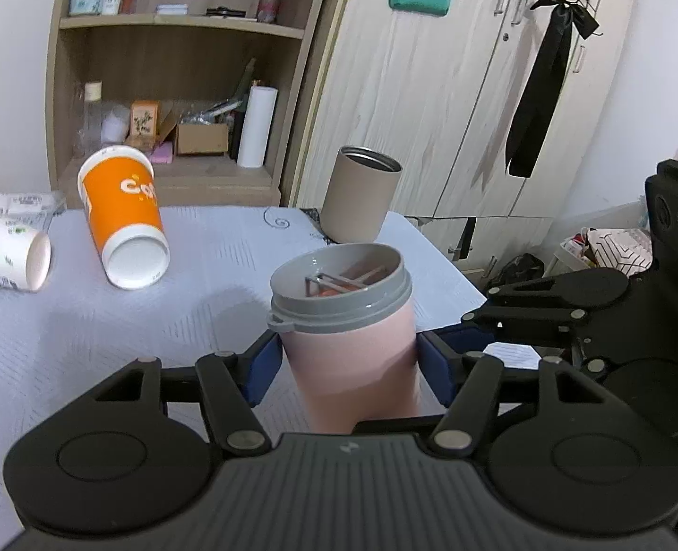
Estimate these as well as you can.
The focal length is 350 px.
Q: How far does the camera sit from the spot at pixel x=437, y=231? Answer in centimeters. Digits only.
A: 96
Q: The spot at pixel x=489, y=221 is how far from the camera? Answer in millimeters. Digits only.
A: 1050
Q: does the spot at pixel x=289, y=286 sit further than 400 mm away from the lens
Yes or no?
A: No.
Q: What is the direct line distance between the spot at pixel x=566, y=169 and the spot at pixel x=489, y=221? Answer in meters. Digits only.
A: 0.45
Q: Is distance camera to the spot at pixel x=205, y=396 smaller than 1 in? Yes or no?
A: No.
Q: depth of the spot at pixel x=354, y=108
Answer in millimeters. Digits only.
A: 618
